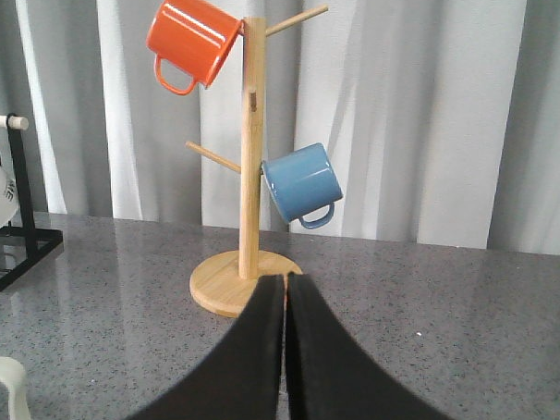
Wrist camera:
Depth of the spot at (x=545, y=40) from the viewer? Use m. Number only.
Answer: 0.546
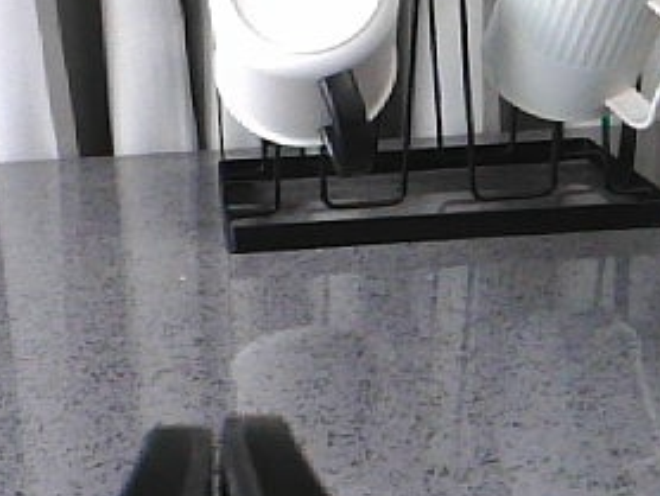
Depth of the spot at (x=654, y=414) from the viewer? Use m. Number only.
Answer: 0.419
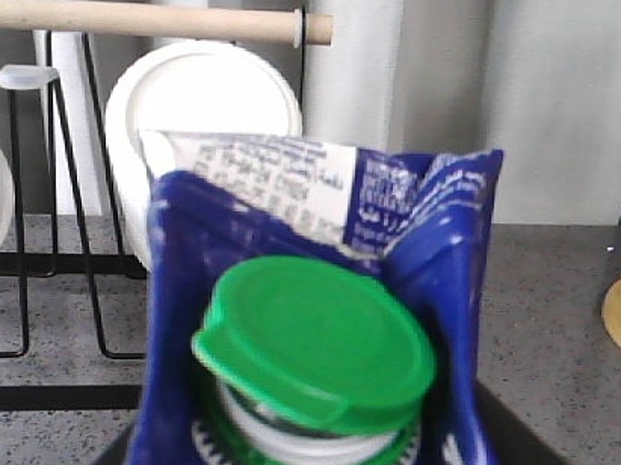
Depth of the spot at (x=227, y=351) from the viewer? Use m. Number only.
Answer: 0.087
